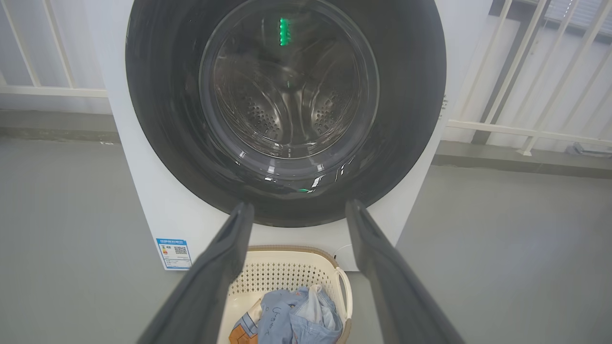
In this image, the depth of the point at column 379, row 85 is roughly 367 mm.
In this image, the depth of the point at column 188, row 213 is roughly 483 mm.
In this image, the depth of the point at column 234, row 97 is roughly 411 mm.
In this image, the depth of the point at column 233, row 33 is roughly 345 mm.
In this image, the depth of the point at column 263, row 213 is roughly 452 mm.
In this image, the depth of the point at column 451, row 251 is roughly 747 mm.
